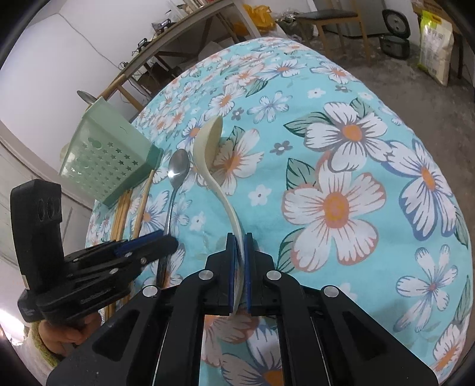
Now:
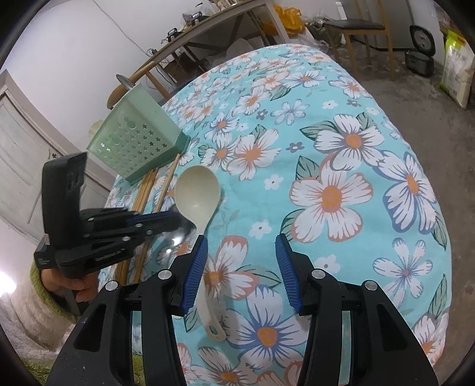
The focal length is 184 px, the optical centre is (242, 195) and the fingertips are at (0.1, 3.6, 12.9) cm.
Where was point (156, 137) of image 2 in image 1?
[124, 154]
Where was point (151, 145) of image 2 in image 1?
[121, 164]
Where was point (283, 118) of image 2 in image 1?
[262, 115]
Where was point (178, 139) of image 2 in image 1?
[150, 154]
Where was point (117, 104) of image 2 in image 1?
[79, 124]
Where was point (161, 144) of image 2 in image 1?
[132, 162]
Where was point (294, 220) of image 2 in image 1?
[294, 243]
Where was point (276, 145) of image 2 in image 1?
[258, 149]
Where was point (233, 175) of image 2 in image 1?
[210, 190]
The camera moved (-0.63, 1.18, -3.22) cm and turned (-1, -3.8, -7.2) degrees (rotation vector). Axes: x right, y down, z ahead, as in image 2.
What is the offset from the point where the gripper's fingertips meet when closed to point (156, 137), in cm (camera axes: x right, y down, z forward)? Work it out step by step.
In image 1: (124, 154)
Lens distortion: too large to triangulate
Depth ~ 25.6 cm
Right of the camera ~ -13.7 cm
Down from the camera ~ -9.2 cm
From the fingertips = (right, down, depth) - fingertips = (-13.7, -9.2, 25.6) - (0.1, 3.6, 12.9) = (-13.8, -12.8, 12.7) cm
Is that point where the fingertips would close? no
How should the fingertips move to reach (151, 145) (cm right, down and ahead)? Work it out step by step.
In image 1: (121, 164)
Lens distortion: too large to triangulate
Depth ~ 27.1 cm
Right of the camera ~ -15.1 cm
Down from the camera ~ -8.4 cm
From the fingertips = (right, down, depth) - fingertips = (-15.1, -8.4, 27.1) - (0.1, 3.6, 12.9) = (-15.2, -12.0, 14.2) cm
Is that point where the fingertips would close? no
